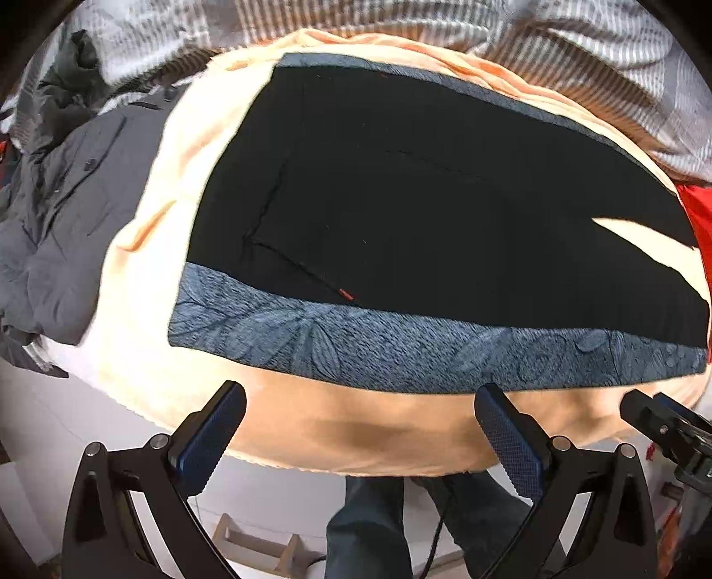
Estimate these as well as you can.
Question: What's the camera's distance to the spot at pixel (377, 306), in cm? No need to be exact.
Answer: About 18 centimeters.

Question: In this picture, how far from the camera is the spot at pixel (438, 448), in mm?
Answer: About 182 millimeters.

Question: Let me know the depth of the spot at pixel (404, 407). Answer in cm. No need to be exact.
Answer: About 18 centimeters.

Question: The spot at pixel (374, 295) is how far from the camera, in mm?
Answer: About 179 millimeters.

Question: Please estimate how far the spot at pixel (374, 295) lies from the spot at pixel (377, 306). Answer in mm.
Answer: About 7 millimeters.

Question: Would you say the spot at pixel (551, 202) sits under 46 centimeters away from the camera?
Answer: Yep.

